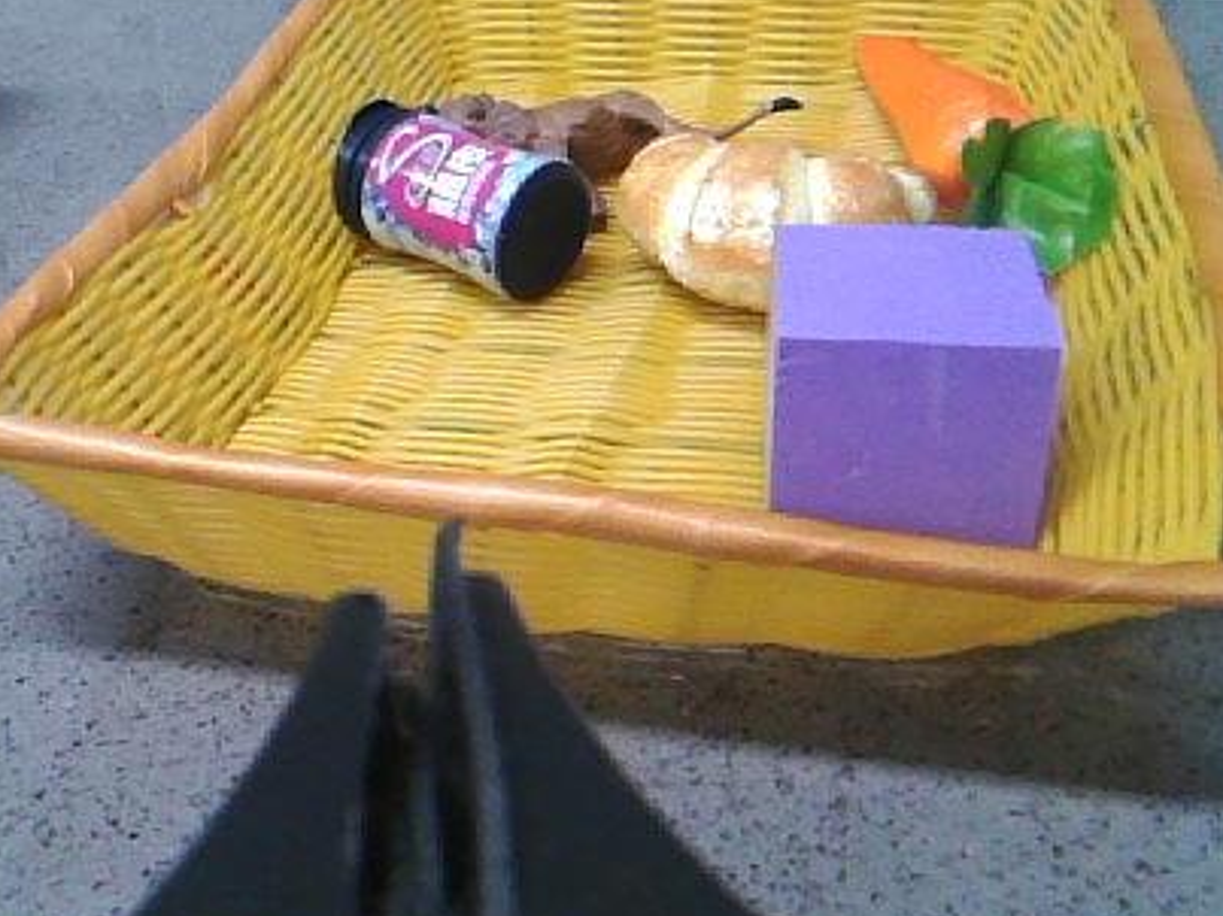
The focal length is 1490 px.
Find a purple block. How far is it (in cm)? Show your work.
Position in the image: (921, 335)
Edges: (772, 368), (1056, 392)
Apparent size = √((1056 - 772)² + (392 - 368)²) = 285 px
Physical size ≈ 6.0 cm
Depth = focal length × physical size / apparent size = 1490 × 6.0 / 285 = 31.4 cm
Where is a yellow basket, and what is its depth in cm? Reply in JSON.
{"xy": [265, 401], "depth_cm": 44.3}
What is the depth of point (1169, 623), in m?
0.350
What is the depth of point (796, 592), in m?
0.302
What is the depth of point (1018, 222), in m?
0.446
